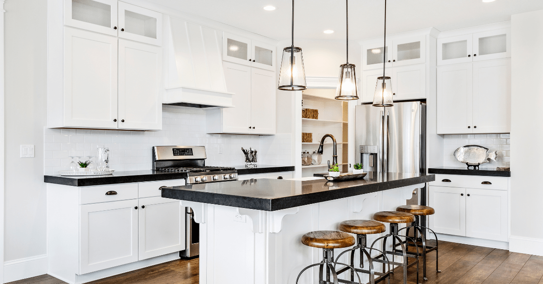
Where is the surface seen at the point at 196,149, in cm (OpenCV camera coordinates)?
(-92, 9, 498)

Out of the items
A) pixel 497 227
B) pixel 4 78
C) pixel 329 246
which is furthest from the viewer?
pixel 497 227

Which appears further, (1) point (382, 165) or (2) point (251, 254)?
(1) point (382, 165)

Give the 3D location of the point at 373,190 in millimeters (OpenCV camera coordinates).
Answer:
(732, 349, 2912)

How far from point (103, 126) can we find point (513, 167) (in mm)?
4370

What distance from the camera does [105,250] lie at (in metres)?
3.52

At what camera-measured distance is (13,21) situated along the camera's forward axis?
11.6 feet

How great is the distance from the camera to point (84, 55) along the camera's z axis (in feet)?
12.0

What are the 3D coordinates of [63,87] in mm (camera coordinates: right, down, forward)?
(-1811, -479, 3535)

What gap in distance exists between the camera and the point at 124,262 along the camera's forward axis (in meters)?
3.65

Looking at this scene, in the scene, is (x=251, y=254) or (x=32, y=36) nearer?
(x=251, y=254)

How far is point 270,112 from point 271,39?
40.0 inches

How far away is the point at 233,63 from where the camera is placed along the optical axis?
16.7ft

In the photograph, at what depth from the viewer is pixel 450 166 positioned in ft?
18.0

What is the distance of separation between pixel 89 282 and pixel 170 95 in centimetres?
196

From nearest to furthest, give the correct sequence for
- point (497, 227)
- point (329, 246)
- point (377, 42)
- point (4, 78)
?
point (329, 246) → point (4, 78) → point (497, 227) → point (377, 42)

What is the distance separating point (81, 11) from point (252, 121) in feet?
7.98

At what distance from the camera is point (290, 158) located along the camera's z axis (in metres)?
5.59

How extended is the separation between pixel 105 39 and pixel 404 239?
150 inches

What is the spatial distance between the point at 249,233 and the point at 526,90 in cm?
373

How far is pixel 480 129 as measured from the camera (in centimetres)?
500

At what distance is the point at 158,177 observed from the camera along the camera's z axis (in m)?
3.89

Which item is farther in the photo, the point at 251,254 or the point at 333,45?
the point at 333,45
